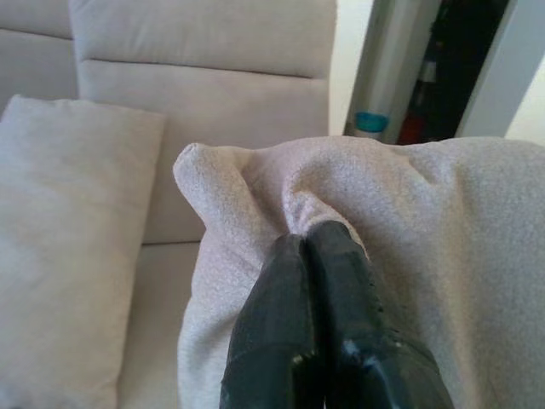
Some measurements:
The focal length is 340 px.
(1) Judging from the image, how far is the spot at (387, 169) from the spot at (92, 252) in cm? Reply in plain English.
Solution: My estimate is 53.9 cm.
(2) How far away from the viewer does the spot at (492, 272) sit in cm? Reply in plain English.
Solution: It's 9.9 cm away.
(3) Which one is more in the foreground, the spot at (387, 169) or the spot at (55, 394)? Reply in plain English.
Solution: The spot at (387, 169) is closer to the camera.
